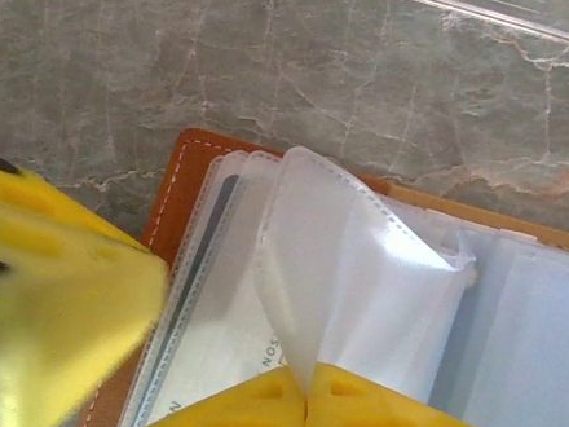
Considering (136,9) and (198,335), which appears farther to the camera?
(136,9)

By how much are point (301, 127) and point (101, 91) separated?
0.219 ft

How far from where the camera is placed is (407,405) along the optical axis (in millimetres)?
74

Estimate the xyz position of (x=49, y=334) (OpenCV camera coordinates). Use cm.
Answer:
(-3.5, 1.8, 7.7)

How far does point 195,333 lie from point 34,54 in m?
0.11

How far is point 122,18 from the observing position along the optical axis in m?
0.16

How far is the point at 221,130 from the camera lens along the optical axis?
14.2cm

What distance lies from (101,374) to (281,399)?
0.120ft

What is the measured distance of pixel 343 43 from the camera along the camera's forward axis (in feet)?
0.44

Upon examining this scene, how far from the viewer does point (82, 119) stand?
15.8 centimetres

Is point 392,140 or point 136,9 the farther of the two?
point 136,9

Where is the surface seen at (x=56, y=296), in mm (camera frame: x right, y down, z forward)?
(-34, 12, 77)

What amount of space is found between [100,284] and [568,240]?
0.320ft

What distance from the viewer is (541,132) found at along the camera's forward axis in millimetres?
116

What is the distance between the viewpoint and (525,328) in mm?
105

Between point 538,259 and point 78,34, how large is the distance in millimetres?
150

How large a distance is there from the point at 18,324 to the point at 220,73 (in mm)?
94

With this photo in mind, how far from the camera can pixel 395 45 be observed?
0.13 meters

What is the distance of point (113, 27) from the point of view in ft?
0.52

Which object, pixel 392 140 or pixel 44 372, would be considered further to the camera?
pixel 392 140

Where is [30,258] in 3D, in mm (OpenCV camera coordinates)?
(-39, 7, 80)

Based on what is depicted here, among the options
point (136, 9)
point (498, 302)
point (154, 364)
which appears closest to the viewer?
point (498, 302)

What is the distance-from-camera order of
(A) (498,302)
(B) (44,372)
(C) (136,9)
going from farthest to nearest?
(C) (136,9) → (A) (498,302) → (B) (44,372)
